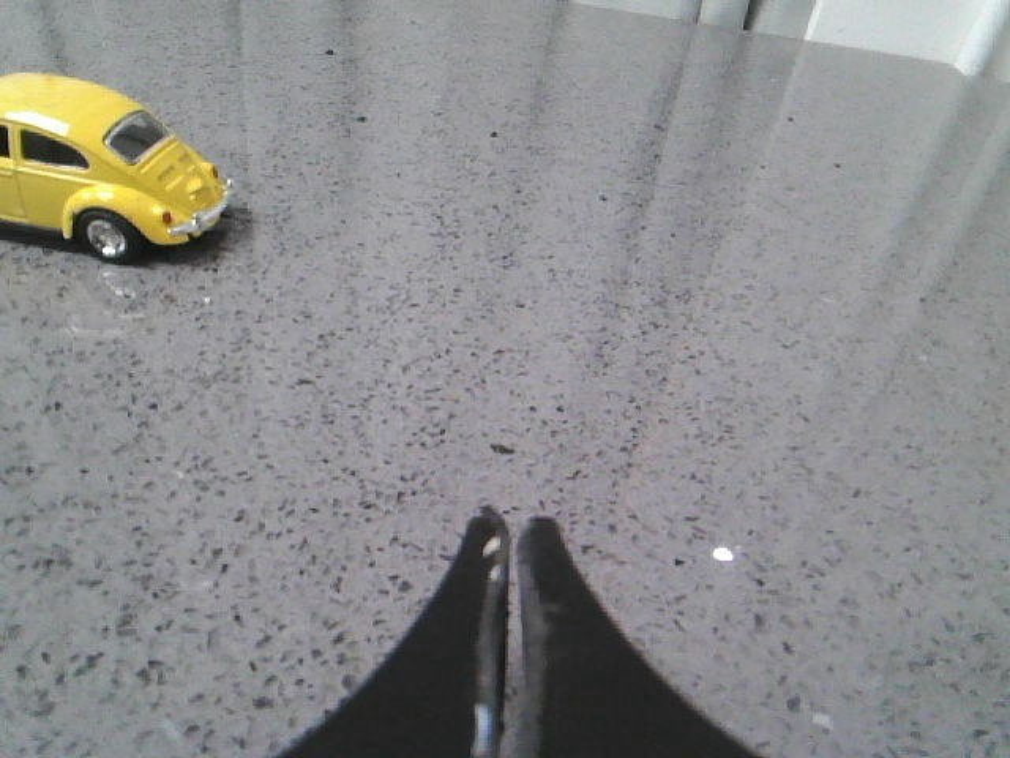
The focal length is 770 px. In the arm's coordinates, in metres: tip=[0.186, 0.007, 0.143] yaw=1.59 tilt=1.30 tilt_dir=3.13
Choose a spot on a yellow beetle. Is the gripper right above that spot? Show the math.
Yellow beetle: pixel (92, 169)
Spot straight below the gripper: (492, 752)
Gap right in the image ≈ -0.126 m
Gap up in the image ≈ 0.156 m
Image right, in the arm's axes = (cos(yaw), sin(yaw)) = (cos(1.59), sin(1.59)) = (-0.019, 1.000)
Image up, in the arm's axes = (-sin(yaw), cos(yaw)) = (-1.000, -0.019)
Move = gap right × image right + gap up × image up = -0.126 × (-0.019, 1.000) + 0.156 × (-1.000, -0.019) = (-0.154, -0.129) m
Goal = tip + move = (0.186, 0.007) + (-0.154, -0.129) = (0.032, -0.122) m
Length of the move = √((-0.154)² + (-0.129)²) = 0.201 m
Lined up (within 0.02 m)? 0.201 ≥ 0.02, so no
